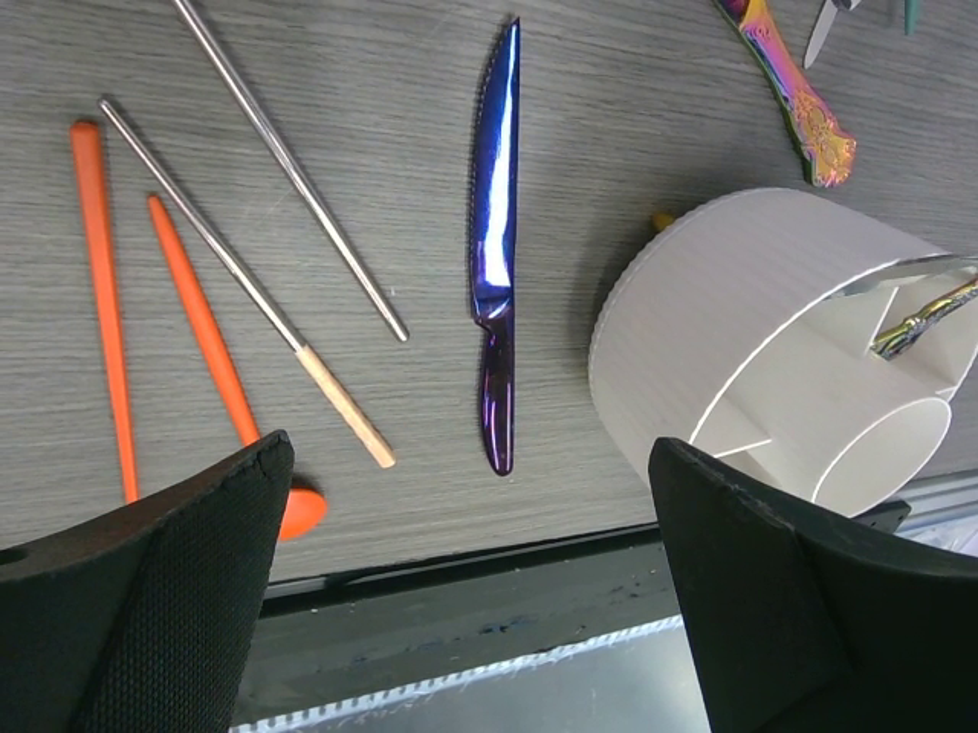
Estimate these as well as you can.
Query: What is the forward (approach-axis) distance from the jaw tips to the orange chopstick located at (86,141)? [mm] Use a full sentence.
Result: The forward offset of the orange chopstick located at (86,141) from the gripper's fingertips along the approach axis is 82 millimetres.
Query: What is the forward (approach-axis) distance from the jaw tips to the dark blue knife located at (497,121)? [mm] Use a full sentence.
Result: The forward offset of the dark blue knife from the gripper's fingertips along the approach axis is 125 millimetres.
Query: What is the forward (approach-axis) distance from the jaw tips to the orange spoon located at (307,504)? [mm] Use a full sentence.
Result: The forward offset of the orange spoon located at (307,504) from the gripper's fingertips along the approach axis is 51 millimetres.
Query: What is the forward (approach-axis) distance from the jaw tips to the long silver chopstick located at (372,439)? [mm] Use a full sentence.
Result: The forward offset of the long silver chopstick located at (372,439) from the gripper's fingertips along the approach axis is 72 millimetres.
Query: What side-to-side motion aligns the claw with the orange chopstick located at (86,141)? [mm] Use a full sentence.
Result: The left/right gap between the gripper fingers and the orange chopstick located at (86,141) measures 114 millimetres to the left.
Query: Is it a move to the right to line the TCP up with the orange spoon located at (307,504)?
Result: nope
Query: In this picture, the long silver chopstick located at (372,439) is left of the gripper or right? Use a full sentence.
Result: To grasp the long silver chopstick located at (372,439), the jaws have to slide left.
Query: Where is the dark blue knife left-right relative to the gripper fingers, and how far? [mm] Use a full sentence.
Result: The lateral move that lines the hand up with the dark blue knife is 7 millimetres to the right.
